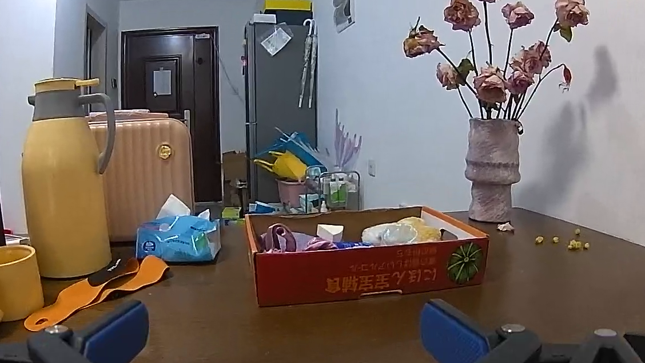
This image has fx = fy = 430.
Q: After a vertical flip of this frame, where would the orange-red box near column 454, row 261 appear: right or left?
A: right
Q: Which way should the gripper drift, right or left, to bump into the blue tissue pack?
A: left
